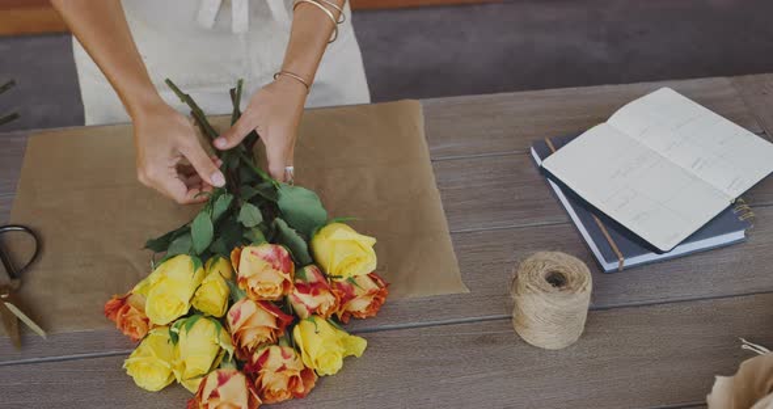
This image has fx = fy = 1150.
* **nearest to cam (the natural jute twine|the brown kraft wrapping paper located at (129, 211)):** the natural jute twine
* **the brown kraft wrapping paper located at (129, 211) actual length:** 0.5 m
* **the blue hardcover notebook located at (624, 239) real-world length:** 0.3 m
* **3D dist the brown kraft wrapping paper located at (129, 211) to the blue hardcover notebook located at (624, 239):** 0.6 m
